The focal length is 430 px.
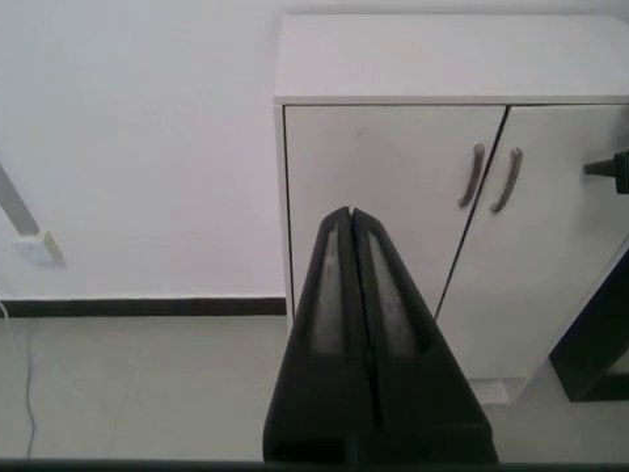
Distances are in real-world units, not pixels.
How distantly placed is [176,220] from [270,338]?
1.189 ft

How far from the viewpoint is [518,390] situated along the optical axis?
2.832 feet

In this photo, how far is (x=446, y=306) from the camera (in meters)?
0.649

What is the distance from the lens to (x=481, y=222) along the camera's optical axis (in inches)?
20.70

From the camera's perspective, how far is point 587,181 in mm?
487

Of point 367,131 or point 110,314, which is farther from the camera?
point 110,314

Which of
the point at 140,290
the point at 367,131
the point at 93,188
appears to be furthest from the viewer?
the point at 140,290

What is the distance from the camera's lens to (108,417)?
0.886 meters

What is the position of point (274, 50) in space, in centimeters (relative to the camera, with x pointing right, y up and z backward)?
(-5.7, 26.5, -61.3)

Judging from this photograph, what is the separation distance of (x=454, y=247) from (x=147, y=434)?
720 millimetres

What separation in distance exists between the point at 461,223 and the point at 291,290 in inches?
9.34

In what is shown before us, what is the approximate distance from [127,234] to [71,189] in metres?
0.134

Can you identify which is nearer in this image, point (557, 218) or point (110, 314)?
point (557, 218)

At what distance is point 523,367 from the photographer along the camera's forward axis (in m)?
0.794

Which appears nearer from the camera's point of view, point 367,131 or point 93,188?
point 367,131

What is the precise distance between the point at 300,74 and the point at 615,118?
322mm

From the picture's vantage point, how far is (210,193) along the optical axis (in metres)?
0.793

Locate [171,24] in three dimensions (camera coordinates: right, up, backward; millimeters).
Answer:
(-199, 294, -594)

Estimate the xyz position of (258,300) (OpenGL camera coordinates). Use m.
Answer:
(-0.133, -0.154, -1.017)

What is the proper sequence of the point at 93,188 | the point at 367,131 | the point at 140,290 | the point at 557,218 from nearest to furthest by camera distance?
the point at 367,131 < the point at 557,218 < the point at 93,188 < the point at 140,290

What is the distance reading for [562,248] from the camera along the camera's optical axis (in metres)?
0.564

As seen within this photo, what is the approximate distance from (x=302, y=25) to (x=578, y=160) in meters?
0.362

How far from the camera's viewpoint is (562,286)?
0.621 metres
